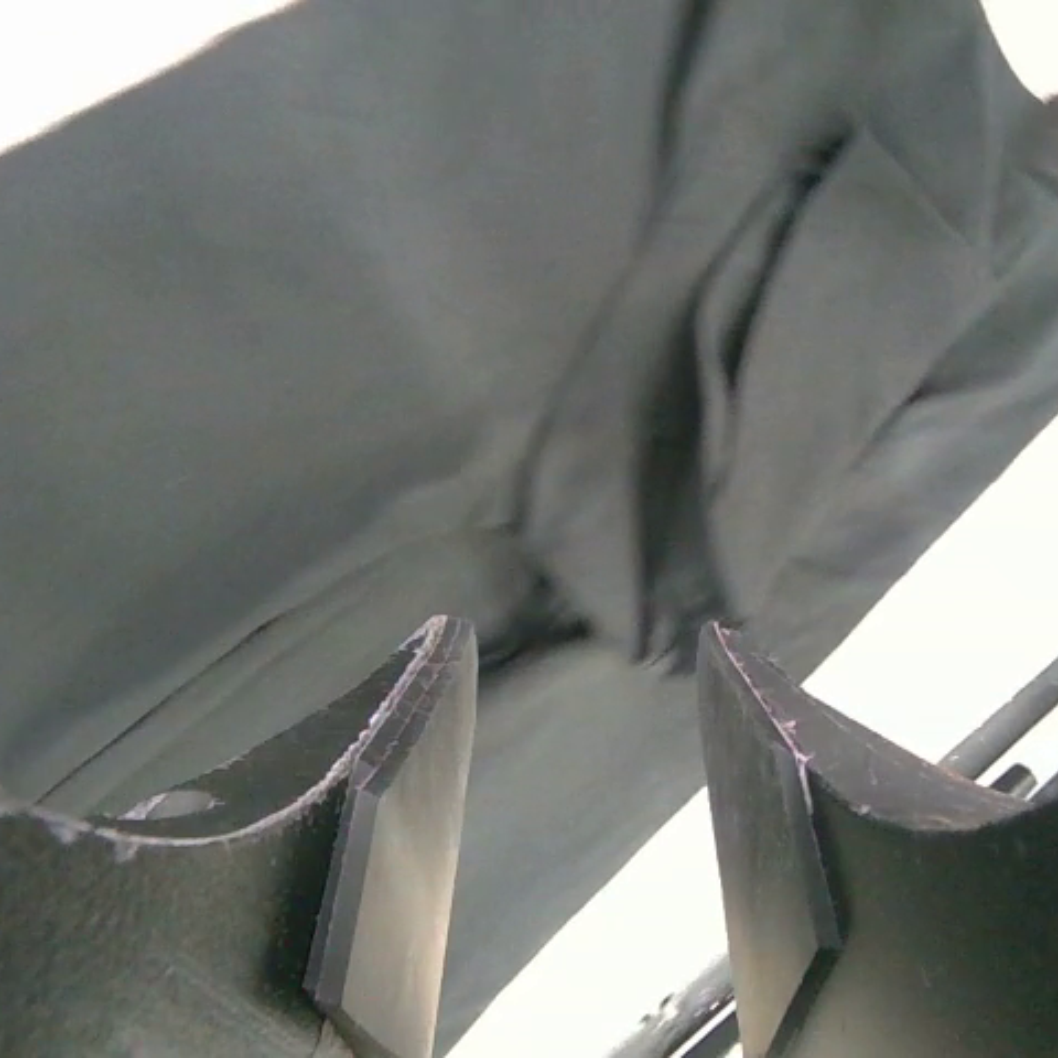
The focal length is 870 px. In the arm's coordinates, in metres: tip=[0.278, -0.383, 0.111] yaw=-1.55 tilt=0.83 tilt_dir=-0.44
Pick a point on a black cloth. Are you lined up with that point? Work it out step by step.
Black cloth: pixel (642, 318)
Where the gripper would land if lowered straight down: (437, 556)
Offset right in the picture ≈ 0.051 m
Offset up in the picture ≈ 0.062 m
Picture right, in the arm's axes = (cos(yaw), sin(yaw)) = (cos(-1.55), sin(-1.55)) = (0.021, -1.000)
Picture up, in the arm's axes = (-sin(yaw), cos(yaw)) = (1.000, 0.021)
Move = offset right × picture right + offset up × picture up = 0.051 × (0.021, -1.000) + 0.062 × (1.000, 0.021) = (0.063, -0.050) m
Target = tip + move = (0.278, -0.383) + (0.063, -0.050) = (0.341, -0.433) m
Distance to move = √(0.063² + (-0.050)²) = 0.080 m
Lined up (within 0.02 m)? 0.080 ≥ 0.02, so no
